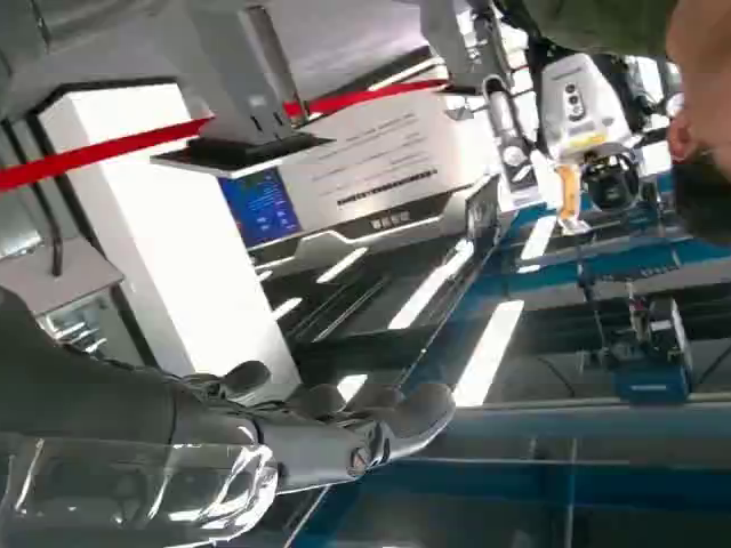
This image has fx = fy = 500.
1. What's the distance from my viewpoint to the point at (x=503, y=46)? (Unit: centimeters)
Estimated at 205.4 centimeters.
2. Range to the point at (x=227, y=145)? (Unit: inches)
About 52.6 inches from the camera.
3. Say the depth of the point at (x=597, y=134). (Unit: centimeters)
About 181.9 centimeters from the camera.
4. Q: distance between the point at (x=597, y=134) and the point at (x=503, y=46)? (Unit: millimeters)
560 millimeters
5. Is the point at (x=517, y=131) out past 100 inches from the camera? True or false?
False.
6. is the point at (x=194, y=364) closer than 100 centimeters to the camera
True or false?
False.
